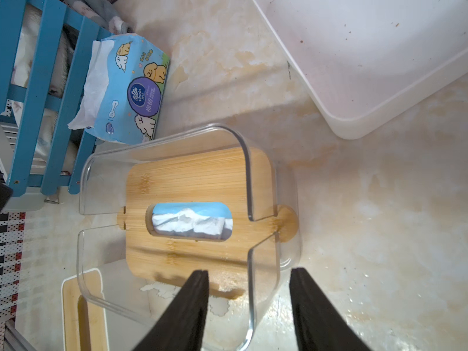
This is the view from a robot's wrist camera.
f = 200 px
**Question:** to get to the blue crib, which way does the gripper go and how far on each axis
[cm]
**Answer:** 32.3 cm to the left; 5.4 cm up; 24.9 cm forward

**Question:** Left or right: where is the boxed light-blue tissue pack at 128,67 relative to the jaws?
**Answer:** Left

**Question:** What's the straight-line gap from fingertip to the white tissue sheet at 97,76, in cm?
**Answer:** 34.6 cm

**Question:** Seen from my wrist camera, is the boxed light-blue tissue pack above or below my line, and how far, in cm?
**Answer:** 8.8 cm up

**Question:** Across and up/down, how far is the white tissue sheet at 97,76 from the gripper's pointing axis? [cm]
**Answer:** 22.3 cm to the left; 7.7 cm up

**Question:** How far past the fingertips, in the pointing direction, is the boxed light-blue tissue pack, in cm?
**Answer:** 22.5 cm

